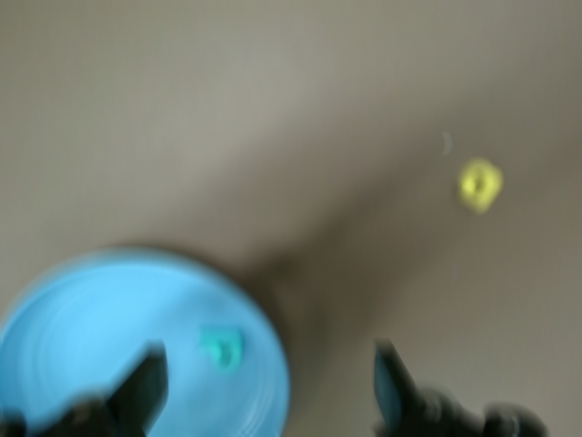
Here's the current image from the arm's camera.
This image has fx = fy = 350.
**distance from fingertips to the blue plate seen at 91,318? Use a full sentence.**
The separation between the fingertips and the blue plate seen at 91,318 measures 15.6 cm.

